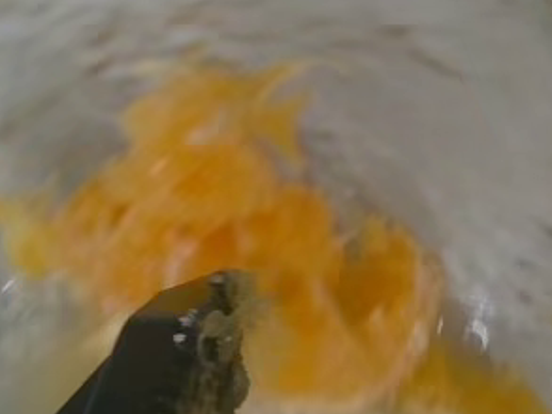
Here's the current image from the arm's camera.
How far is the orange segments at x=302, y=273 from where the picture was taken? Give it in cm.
It's roughly 14.8 cm from the lens.
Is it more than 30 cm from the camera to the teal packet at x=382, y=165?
I'd need a view that shows the teal packet, and this one doesn't.
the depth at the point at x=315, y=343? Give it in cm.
That's 14.7 cm.
